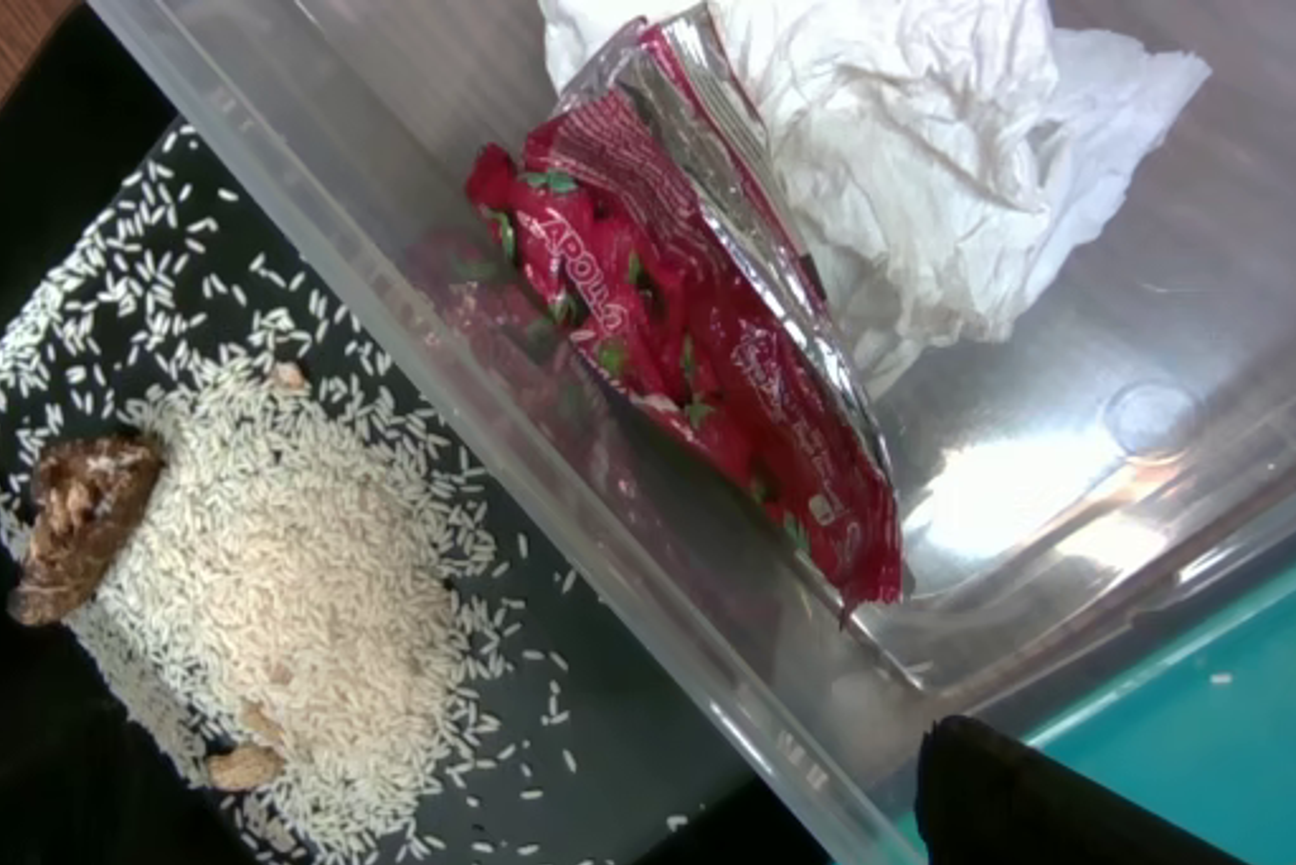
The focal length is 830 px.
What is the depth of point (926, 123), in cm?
16.4
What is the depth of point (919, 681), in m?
0.201
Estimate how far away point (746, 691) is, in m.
0.117
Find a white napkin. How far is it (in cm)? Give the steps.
Position in the image: (965, 117)
Edge pixels: (787, 201), (1141, 49)
Size in the image = sqrt((1141 - 787)**2 + (201 - 49)**2) = 385 px
True size ~ 7.4 cm
Depth = focal length * true size / size in the image = 830 * 7.4 / 385 = 16.0 cm
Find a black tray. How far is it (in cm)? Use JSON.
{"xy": [84, 115], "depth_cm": 22.5}
